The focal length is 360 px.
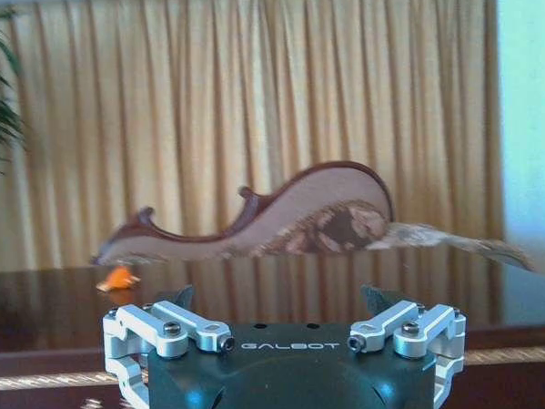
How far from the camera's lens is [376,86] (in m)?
2.53

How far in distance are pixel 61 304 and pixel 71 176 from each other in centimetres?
227.1

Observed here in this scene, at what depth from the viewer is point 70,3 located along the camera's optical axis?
242.9cm

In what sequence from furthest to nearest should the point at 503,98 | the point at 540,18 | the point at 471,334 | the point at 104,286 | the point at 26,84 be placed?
1. the point at 26,84
2. the point at 503,98
3. the point at 540,18
4. the point at 104,286
5. the point at 471,334

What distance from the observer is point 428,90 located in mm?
2539

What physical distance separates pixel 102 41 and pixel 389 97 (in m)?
2.05

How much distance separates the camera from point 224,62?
248.1 cm

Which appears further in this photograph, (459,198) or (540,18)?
(459,198)

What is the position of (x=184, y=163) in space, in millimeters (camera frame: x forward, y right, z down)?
(2519, -627, -291)

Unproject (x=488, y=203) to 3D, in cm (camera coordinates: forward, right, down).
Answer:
(257.8, 154.2, -0.6)

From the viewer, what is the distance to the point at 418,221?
8.492 feet

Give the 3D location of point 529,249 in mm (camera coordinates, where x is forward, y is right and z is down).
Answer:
(1957, 1392, 243)

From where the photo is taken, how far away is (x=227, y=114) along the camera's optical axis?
249.9cm

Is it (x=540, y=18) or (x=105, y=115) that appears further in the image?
(x=105, y=115)

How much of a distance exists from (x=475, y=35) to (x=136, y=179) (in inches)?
102.21

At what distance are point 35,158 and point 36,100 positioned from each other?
41.0 centimetres

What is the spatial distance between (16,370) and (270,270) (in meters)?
0.41

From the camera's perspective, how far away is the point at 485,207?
8.464ft

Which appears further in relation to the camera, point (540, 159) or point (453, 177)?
point (453, 177)

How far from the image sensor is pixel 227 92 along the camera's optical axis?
8.171 ft

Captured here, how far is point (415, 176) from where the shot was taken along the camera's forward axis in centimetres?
257.9

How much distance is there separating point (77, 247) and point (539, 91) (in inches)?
117.17

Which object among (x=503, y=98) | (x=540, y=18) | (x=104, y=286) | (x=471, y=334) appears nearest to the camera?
(x=471, y=334)
